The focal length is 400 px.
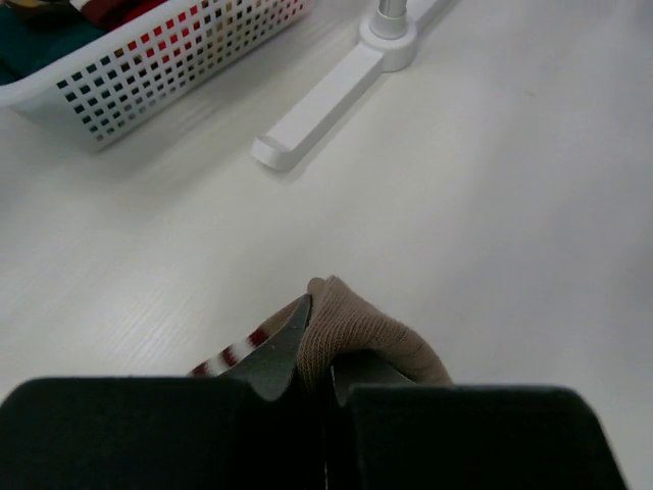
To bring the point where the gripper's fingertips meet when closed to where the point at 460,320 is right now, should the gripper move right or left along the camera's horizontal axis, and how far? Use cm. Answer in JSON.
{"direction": "right", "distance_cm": 9.7}

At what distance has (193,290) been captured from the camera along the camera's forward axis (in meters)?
0.29

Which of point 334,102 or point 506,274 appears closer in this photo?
point 506,274

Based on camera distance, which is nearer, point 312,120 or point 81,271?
point 81,271

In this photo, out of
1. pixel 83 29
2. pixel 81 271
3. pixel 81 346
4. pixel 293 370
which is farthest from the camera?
pixel 83 29

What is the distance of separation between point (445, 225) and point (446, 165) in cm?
5.7

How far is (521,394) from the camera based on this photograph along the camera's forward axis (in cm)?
3.4

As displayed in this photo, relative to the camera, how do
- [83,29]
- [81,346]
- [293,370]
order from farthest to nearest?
[83,29] → [81,346] → [293,370]

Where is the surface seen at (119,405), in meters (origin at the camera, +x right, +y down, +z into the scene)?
(-0.017, 0.013, 0.033)

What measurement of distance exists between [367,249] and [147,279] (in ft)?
0.54

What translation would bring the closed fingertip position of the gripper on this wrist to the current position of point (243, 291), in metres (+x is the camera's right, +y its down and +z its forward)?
(-0.056, 0.011, 0.138)

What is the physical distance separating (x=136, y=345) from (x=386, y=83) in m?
0.31

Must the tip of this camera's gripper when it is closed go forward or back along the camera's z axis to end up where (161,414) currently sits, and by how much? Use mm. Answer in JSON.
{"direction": "back", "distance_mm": 117}

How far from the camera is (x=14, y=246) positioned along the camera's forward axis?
30.1cm

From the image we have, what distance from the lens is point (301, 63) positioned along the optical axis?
38.5cm

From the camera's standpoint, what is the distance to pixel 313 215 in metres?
0.31

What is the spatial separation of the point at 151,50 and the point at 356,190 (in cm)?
18.3

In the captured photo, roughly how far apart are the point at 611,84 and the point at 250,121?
343 millimetres

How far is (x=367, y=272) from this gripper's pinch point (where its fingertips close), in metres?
0.15

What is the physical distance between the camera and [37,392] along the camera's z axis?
0.113ft

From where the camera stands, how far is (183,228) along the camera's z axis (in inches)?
12.13

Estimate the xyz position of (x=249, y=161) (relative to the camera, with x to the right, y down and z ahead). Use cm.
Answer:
(-6.5, -7.3, 33.5)

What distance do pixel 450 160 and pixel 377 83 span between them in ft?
0.35

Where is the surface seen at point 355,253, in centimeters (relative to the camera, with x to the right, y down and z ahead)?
(2.2, 0.4, 30.0)

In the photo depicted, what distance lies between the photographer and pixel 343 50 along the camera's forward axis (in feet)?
1.29

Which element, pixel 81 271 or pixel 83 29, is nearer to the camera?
pixel 81 271

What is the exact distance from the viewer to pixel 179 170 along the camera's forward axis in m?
0.33
